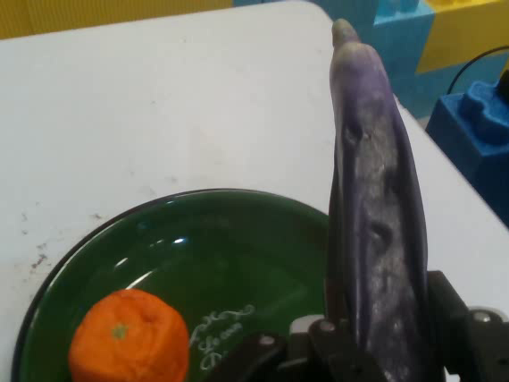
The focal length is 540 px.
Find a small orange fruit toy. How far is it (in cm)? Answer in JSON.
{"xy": [129, 353], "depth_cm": 28.0}
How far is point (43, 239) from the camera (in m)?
0.376
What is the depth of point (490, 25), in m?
1.224
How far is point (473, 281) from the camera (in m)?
0.396
